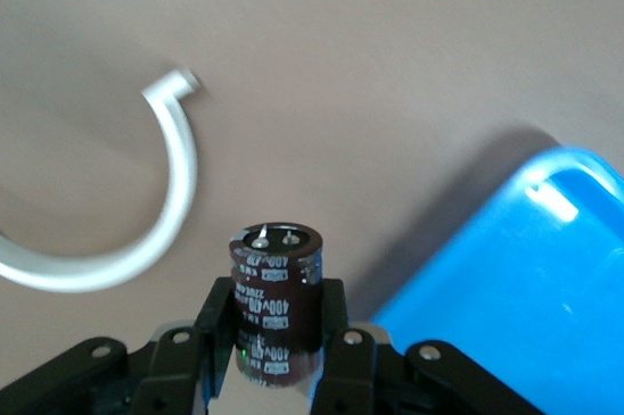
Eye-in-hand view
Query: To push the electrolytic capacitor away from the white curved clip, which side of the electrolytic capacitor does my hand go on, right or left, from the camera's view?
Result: left
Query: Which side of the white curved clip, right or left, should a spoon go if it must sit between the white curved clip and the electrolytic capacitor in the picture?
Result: right
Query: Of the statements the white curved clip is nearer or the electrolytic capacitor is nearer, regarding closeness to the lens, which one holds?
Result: the electrolytic capacitor is nearer
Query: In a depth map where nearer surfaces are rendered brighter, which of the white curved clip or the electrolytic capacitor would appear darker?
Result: the white curved clip
